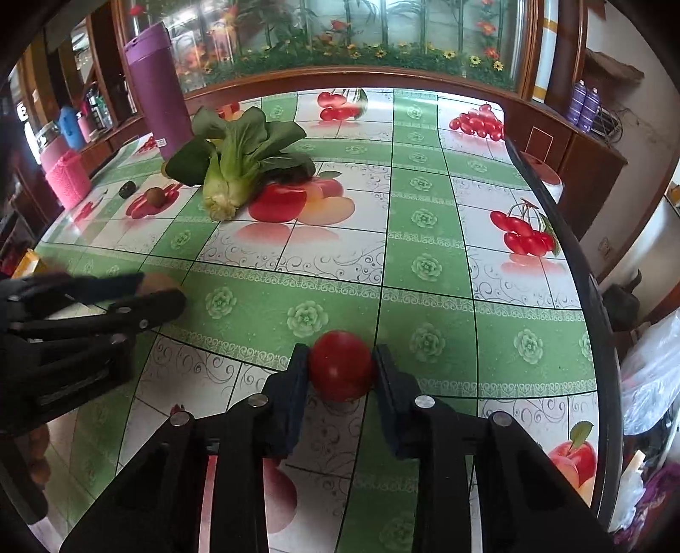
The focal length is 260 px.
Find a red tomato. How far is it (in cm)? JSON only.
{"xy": [342, 365], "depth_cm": 10.1}
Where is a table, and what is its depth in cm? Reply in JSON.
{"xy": [425, 306], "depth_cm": 14.4}
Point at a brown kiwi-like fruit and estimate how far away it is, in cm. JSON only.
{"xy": [156, 197], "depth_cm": 21.4}
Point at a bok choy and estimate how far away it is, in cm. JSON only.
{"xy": [232, 164], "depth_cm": 18.4}
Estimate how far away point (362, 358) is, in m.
0.10
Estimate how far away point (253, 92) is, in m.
0.82
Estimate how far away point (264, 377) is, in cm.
12.4
